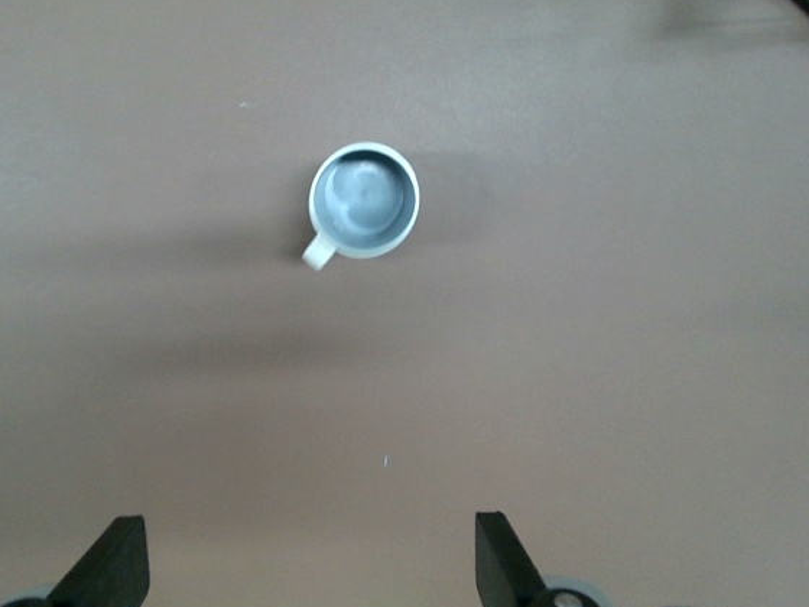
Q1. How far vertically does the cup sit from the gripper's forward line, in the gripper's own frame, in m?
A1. 0.128 up

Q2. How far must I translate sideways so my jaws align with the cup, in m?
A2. 0.027 to the right

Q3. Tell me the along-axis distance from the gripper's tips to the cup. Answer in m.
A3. 0.352

